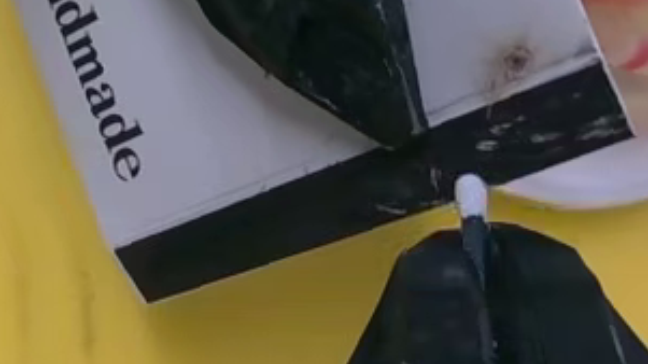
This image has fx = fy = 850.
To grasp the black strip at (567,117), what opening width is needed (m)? I'd say 0.010 m.
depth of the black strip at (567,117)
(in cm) I'd estimate 10.8 cm.
